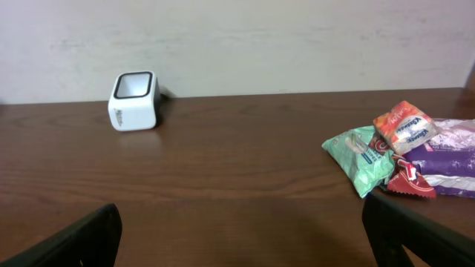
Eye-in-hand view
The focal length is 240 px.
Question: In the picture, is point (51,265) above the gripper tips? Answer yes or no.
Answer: No

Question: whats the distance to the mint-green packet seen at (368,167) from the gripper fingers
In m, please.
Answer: 0.271 meters

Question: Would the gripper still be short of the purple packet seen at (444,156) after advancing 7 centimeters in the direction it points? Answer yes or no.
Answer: Yes

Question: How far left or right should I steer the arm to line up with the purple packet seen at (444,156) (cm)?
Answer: Right: 25.3 centimeters

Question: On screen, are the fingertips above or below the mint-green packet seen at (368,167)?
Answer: Below

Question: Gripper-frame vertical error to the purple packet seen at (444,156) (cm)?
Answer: Down: 7.7 centimeters

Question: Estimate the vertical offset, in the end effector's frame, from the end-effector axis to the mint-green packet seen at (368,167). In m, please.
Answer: Down: 0.096 meters

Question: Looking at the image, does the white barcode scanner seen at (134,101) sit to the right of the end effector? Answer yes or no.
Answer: No

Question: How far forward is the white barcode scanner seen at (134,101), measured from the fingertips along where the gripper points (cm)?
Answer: 37.3 centimeters

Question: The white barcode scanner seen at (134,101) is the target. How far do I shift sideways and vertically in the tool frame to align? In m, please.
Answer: Left: 0.197 meters, down: 0.066 meters

